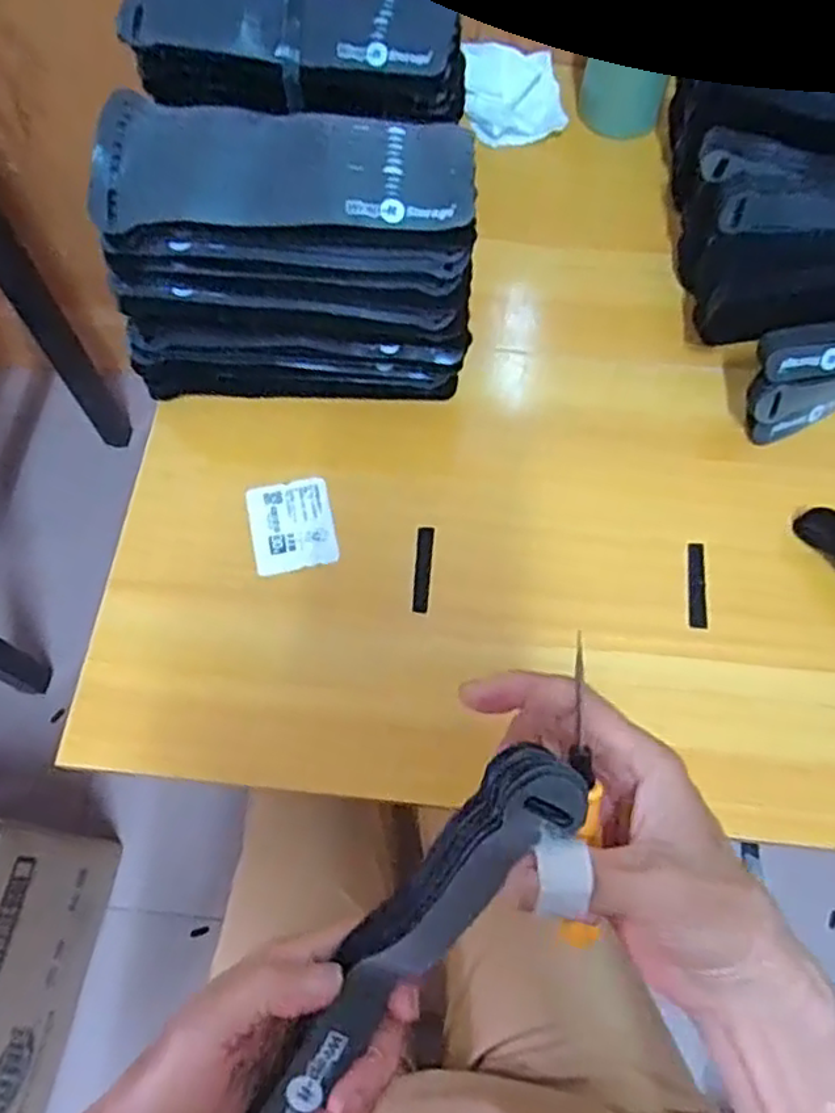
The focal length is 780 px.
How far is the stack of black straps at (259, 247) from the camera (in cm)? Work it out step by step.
Edges: (88, 211), (477, 213)
Actual size ~ 23.3 cm
Apparent size = sqrt((477 - 88)**2 + (213 - 211)**2) = 389 px
Distance = focal length * actual size / apparent size = 780 * 23.3 / 389 = 46.7 cm
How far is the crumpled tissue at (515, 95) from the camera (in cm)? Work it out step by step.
Edges: (497, 42), (497, 149)
Actual size ~ 8.4 cm
Apparent size = 149 - 42 = 107 px
Distance = focal length * actual size / apparent size = 780 * 8.4 / 107 = 61.2 cm
